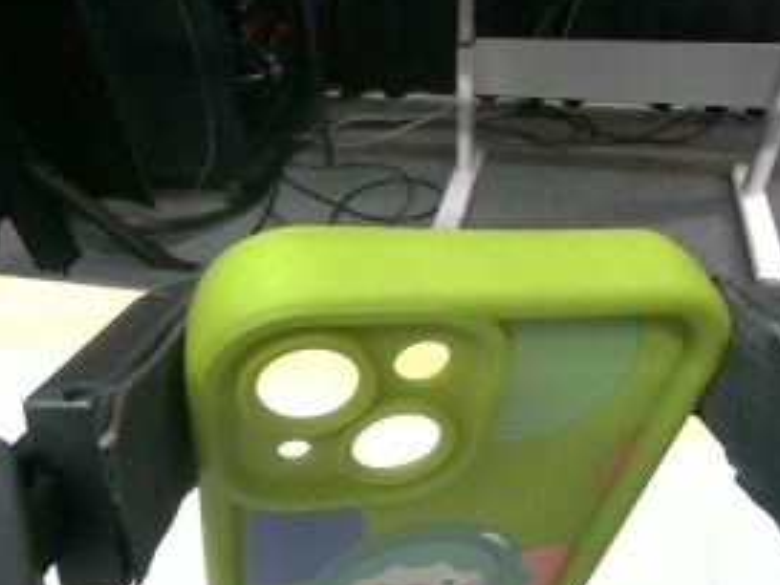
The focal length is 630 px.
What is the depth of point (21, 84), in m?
1.38
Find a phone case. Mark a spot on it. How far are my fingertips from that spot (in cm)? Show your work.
Where the fingertips would meet: pixel (443, 316), depth ≈ 11.2 cm
Phone case: pixel (448, 377), depth ≈ 8.0 cm
Ahead = object depth - fingertip depth = 8.0 - 11.2 = -3.2 cm
Right of the fingertips ≈ -0.2 cm
Down from the fingertips ≈ 0.6 cm
Total distance = √(ahead² + right² + down²) = √((-3.2)² + (-0.2)² + 0.6²) = 3.3 cm
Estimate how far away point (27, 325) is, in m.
0.49
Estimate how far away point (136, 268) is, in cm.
158.2
